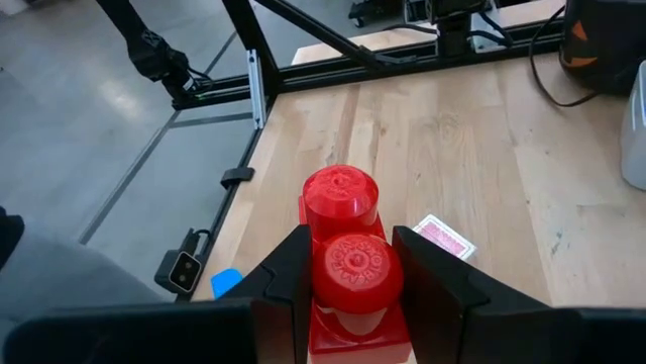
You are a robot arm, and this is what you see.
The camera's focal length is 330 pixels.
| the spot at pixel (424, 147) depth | 48.8 centimeters |
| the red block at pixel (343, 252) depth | 9.2 centimeters |
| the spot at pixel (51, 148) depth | 287.6 centimeters |
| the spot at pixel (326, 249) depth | 9.3 centimeters |
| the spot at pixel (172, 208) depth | 190.5 centimeters |
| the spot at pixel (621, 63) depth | 39.6 centimeters |
